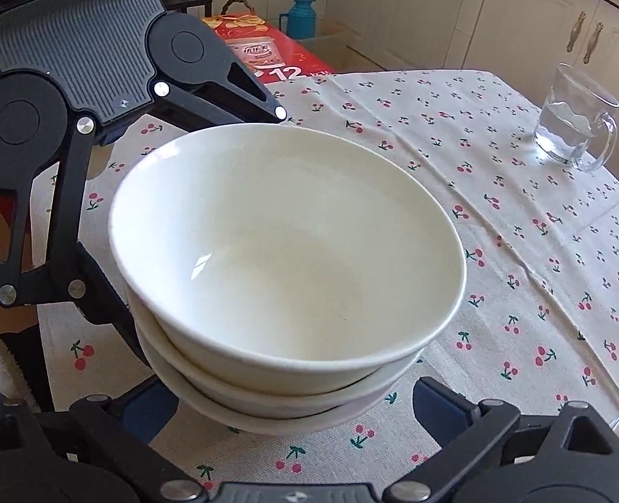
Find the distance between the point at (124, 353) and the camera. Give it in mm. 173
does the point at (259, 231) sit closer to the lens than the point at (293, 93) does yep
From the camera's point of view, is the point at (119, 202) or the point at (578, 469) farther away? point at (119, 202)
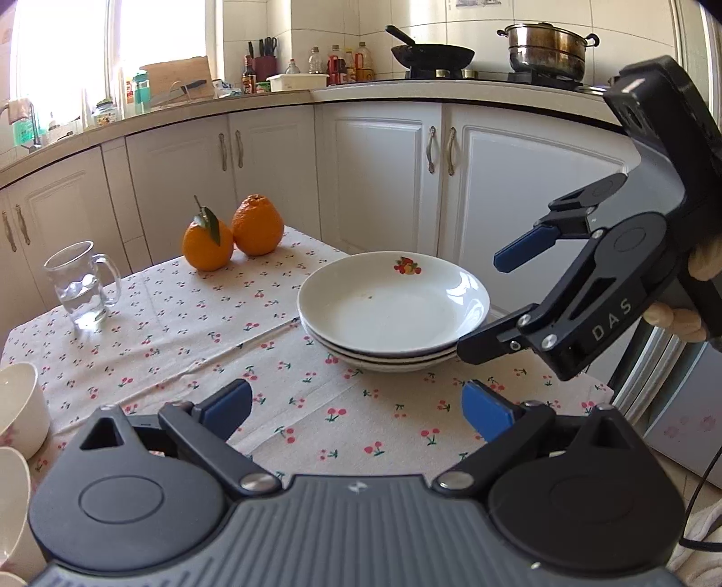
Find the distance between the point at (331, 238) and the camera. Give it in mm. 1488
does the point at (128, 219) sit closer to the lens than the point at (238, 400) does nope
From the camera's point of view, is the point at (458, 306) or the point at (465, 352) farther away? point at (458, 306)
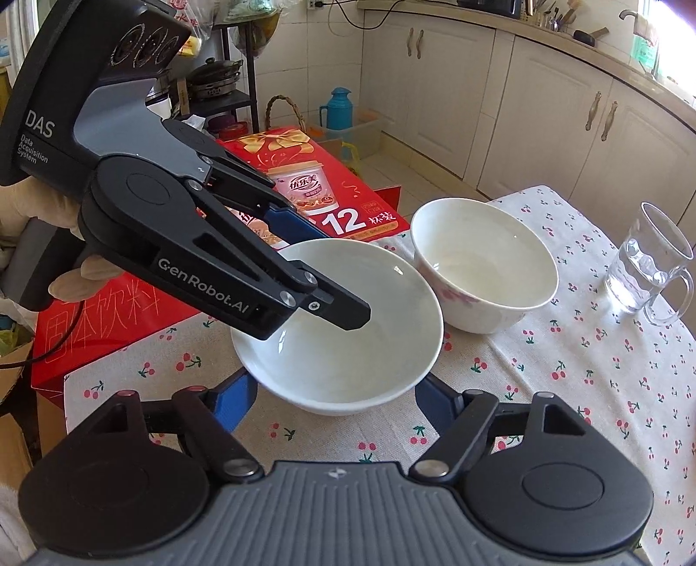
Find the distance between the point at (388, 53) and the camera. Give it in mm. 1208
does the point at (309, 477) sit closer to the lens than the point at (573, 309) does yep
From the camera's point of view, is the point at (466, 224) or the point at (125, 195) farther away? point at (466, 224)
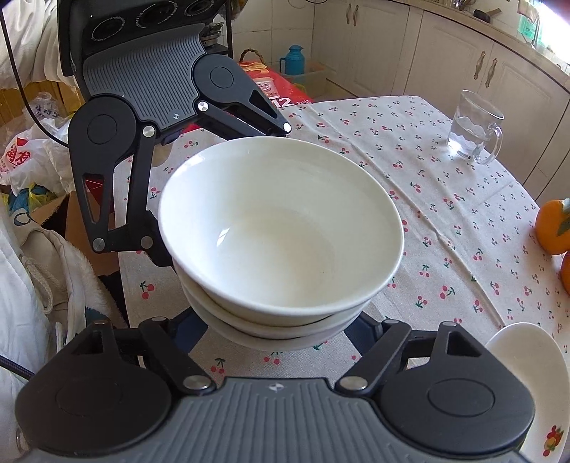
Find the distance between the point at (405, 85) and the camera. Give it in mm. 1053
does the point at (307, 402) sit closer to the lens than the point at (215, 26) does yep
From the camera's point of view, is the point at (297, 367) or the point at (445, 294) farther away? point at (445, 294)
